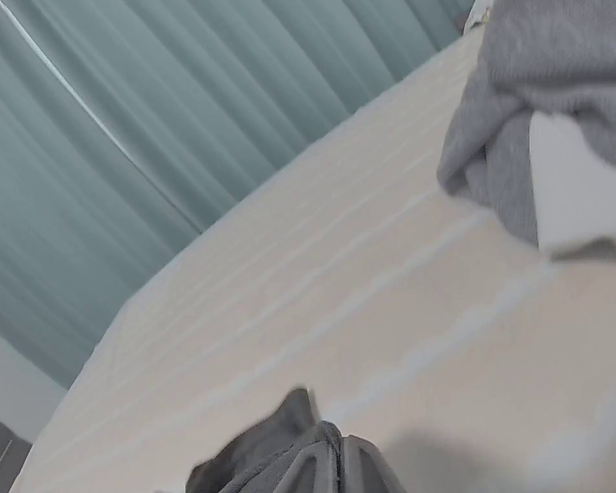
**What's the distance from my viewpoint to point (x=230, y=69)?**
116.2 cm.

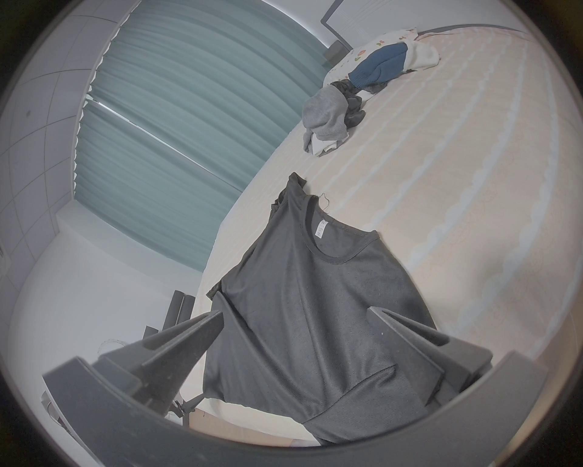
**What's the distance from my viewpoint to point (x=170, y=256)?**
212.1 cm.

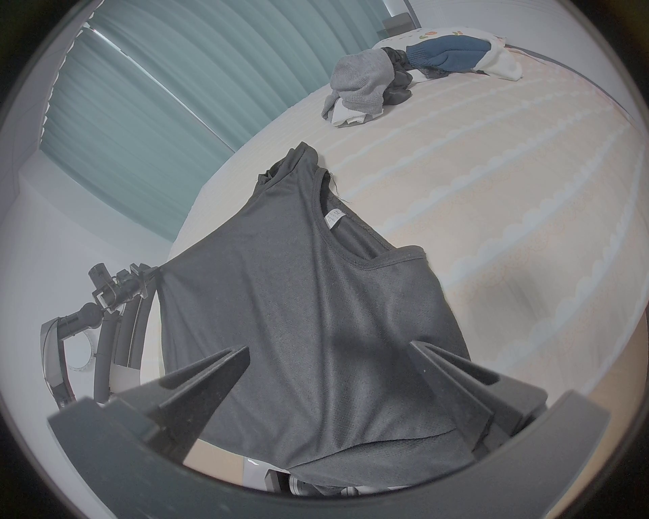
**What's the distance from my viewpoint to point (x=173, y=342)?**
30.8 cm.

